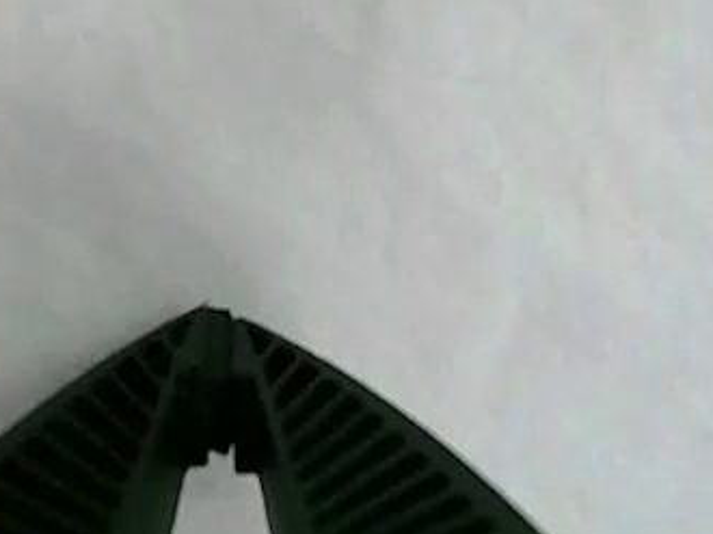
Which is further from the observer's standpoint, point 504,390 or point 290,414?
point 504,390

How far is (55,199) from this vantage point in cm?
12.4

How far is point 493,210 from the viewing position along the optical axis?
0.125m

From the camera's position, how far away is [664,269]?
127 mm

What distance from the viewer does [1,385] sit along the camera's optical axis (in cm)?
13.0

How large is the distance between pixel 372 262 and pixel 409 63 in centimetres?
2.6

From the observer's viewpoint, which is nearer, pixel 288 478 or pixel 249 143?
pixel 288 478

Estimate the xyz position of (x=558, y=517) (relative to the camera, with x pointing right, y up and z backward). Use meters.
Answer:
(0.027, -0.033, -0.135)

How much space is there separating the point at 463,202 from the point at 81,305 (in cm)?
5.2

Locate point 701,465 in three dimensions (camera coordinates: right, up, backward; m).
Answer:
(0.044, -0.026, -0.133)

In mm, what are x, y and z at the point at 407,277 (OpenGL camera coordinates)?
(6, -1, -127)

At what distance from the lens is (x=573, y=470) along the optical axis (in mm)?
133

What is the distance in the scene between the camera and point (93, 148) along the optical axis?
0.123 metres

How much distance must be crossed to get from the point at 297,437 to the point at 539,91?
0.171 ft

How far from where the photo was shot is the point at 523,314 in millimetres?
128

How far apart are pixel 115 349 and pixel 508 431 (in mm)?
53

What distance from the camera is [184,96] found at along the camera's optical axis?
0.397 feet

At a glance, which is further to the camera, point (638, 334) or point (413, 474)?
point (638, 334)

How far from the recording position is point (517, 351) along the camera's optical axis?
12.9 centimetres
